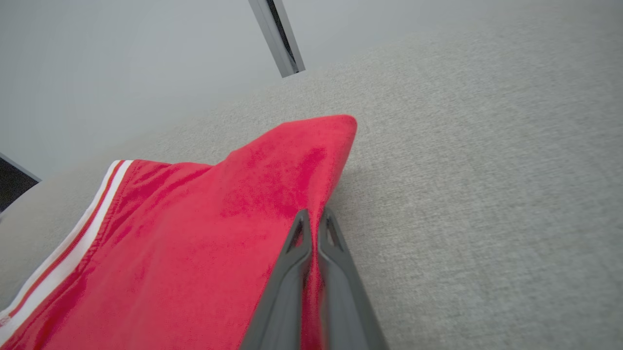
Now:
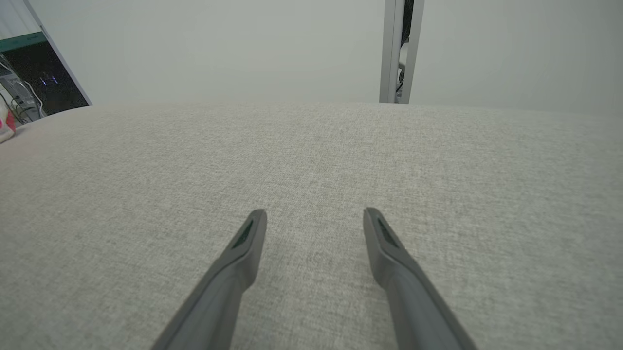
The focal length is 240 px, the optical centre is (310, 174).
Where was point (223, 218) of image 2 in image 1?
hidden
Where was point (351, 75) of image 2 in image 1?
[249, 63]
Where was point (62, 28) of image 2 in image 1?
out of view
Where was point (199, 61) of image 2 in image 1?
[119, 101]
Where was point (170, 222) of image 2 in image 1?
hidden
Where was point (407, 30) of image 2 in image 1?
[274, 10]
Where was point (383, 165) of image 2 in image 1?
[247, 120]
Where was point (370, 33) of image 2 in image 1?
[247, 23]
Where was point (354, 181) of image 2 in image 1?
[230, 136]
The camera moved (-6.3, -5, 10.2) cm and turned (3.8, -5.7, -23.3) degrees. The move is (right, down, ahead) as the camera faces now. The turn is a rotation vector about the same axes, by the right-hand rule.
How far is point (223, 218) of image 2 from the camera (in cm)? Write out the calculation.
Match in image 1: hidden, so can't triangulate
Depth ≈ 12.9 cm
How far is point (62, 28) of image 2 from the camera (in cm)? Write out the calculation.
Match in image 1: out of view, so can't triangulate
Depth ≈ 61.6 cm
